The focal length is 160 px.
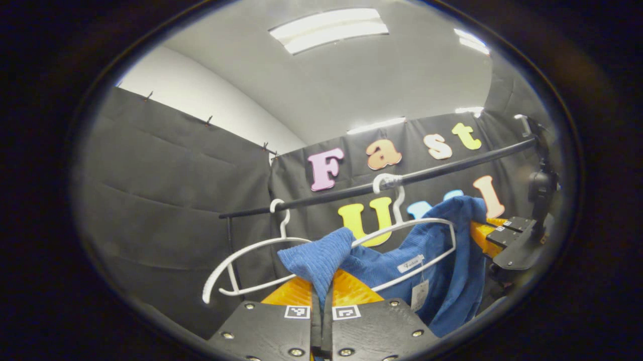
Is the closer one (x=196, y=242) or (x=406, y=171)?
(x=196, y=242)

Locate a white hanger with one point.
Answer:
(435,220)

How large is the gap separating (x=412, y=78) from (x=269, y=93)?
2.07 meters

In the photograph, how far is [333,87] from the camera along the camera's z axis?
1898 mm

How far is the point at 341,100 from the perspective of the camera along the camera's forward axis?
7.009 ft

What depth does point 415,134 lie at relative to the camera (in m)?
1.00

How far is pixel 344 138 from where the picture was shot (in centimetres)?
125.8

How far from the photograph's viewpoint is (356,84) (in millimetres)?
1812

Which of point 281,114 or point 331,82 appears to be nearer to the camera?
point 331,82

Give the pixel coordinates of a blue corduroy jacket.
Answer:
[444, 263]

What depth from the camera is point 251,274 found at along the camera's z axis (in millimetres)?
805

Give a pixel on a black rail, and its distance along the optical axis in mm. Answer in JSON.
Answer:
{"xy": [442, 170], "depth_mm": 222}

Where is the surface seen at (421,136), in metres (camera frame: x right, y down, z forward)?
(0.748, -0.384, 0.970)

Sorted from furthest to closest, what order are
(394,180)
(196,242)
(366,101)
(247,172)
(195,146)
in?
(366,101) > (247,172) > (195,146) > (196,242) > (394,180)

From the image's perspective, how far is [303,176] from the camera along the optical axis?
125.2 cm

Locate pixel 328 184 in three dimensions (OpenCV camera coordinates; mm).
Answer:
(58, 19, 1143)

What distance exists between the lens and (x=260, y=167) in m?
1.31

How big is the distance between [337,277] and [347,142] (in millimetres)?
1225

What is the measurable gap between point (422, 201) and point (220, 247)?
121.4cm

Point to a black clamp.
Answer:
(540,185)

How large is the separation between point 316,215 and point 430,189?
75.0 cm
